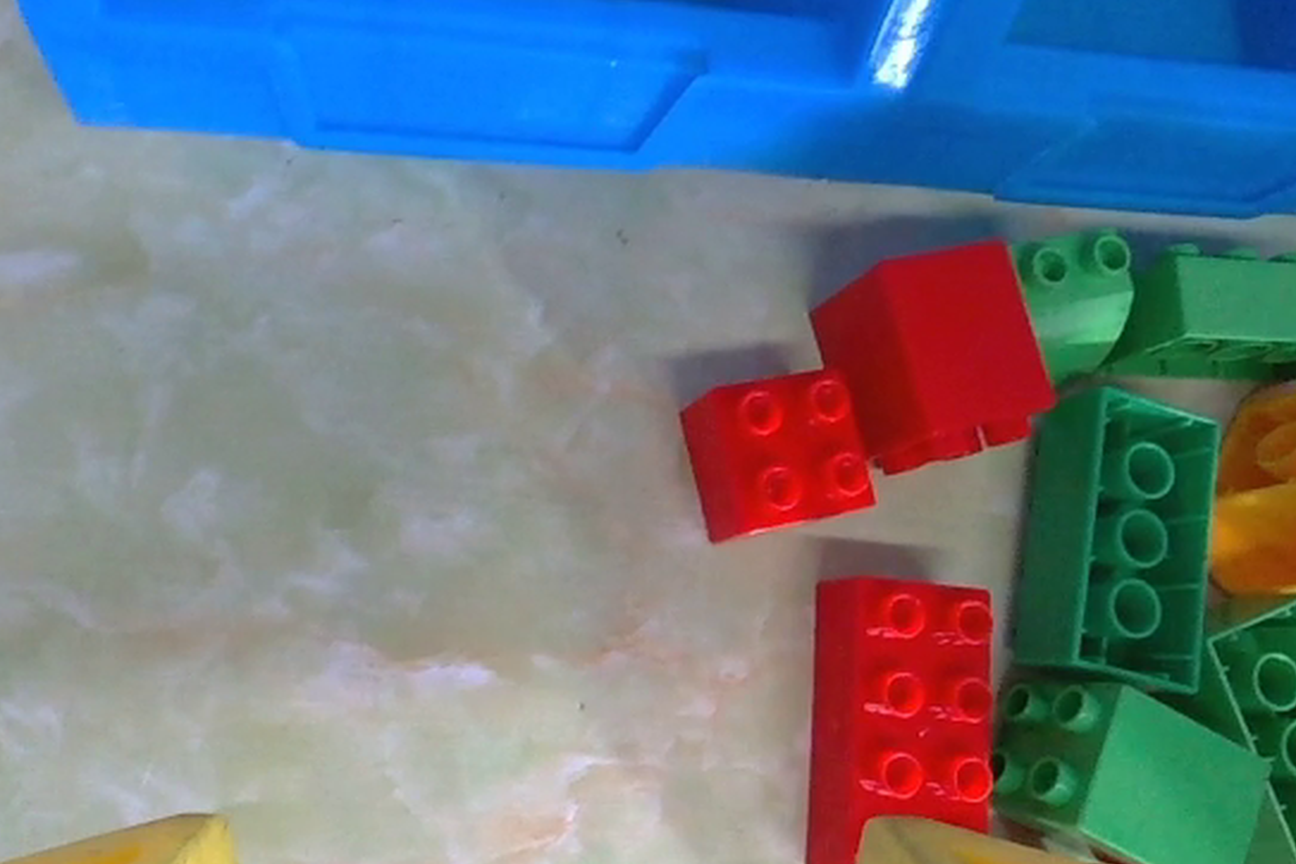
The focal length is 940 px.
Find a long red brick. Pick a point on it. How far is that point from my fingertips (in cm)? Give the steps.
Where the fingertips would meet: pixel (545, 805), depth ≈ 9.5 cm
Long red brick: pixel (898, 686), depth ≈ 19.3 cm
Forward = object depth - fingertip depth = 19.3 - 9.5 = 9.8 cm
Right of the fingertips ≈ 7.4 cm
Down from the fingertips ≈ 0.6 cm
Distance = √(forward² + right² + down²) = √(9.8² + 7.4² + 0.6²) = 12.3 cm
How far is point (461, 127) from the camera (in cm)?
18.2
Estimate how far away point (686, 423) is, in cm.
21.3
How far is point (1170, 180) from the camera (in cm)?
21.0
